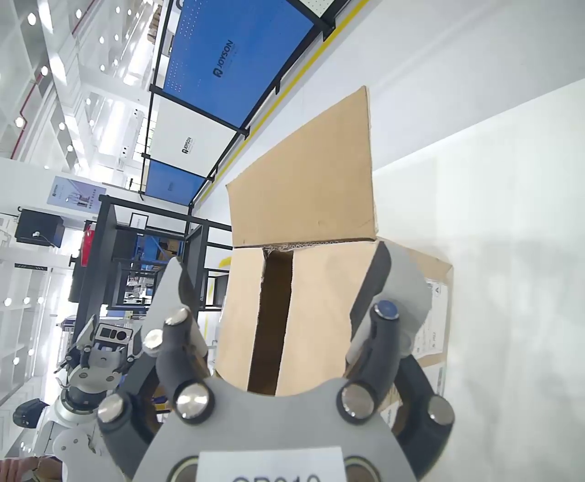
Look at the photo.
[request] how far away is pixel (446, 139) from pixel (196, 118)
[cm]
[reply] 299.2
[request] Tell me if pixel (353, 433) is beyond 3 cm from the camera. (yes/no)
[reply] yes
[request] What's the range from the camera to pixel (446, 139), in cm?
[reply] 29.0
